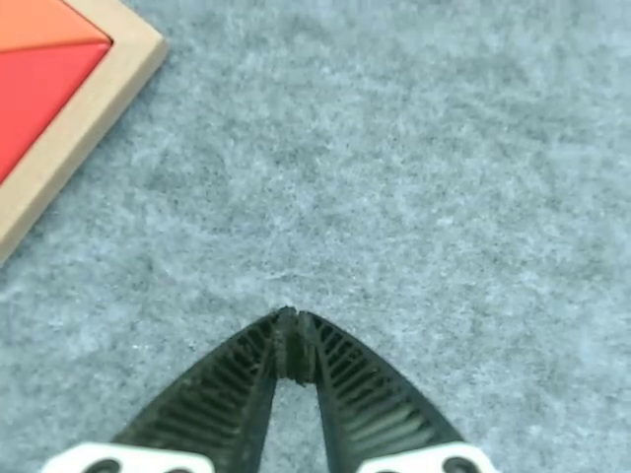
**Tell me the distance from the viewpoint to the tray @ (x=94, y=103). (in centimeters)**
12.7 centimeters

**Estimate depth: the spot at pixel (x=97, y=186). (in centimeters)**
13.6 centimeters

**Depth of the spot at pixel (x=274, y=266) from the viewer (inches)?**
5.4 inches

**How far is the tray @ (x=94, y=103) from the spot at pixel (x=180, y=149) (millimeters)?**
26 millimeters

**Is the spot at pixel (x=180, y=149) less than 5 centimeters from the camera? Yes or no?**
no

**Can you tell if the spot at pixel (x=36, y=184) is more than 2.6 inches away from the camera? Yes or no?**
yes

